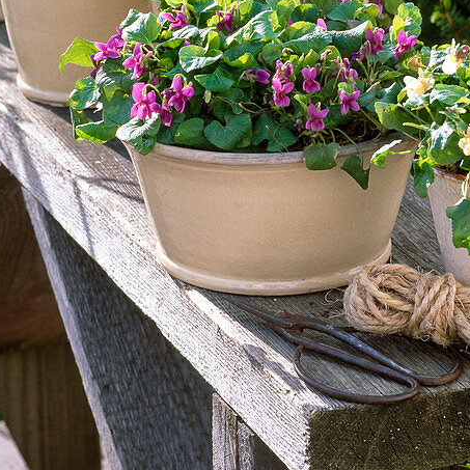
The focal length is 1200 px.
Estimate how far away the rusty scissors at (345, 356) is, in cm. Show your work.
Edge pixels: (232, 303), (462, 363)
Physical size parallel to the image plane: about 20.8 cm
Size in the image = sqrt((462 - 232)^2 + (363 - 303)^2) = 238 px
Distance = focal length * physical size / size in the image = 1200 * 20.8 / 238 = 104.9 cm
